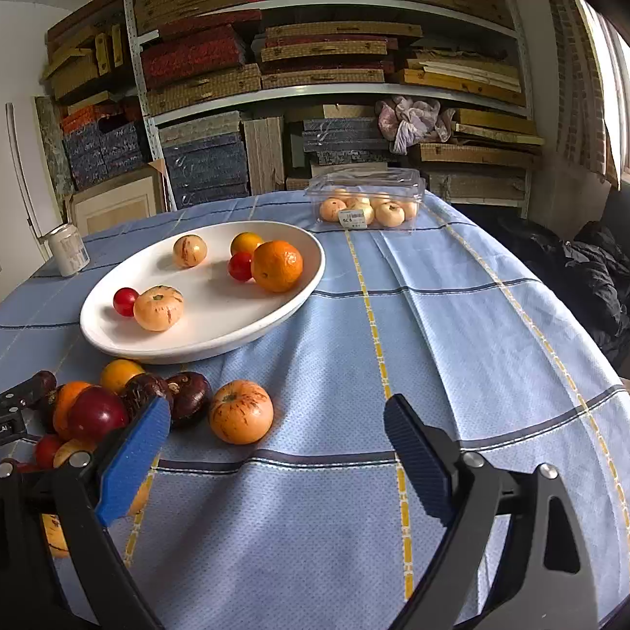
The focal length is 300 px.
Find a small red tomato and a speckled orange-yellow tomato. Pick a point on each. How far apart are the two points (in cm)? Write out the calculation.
Small red tomato: at (125, 298), depth ≈ 27.4 cm
Speckled orange-yellow tomato: at (241, 407), depth ≈ 15.9 cm
Gap in the image plane ≈ 15.1 cm
Depth gap = 27.4 - 15.9 = 11.5 cm
Straight-line distance = sqrt(gap in the image plane^2 + depth gap^2) = sqrt(15.1^2 + 11.5^2) = 19.0 cm
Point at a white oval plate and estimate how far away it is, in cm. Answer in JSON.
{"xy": [228, 313], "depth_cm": 27.2}
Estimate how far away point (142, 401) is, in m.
0.16
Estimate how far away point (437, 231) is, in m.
0.37
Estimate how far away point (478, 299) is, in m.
0.24
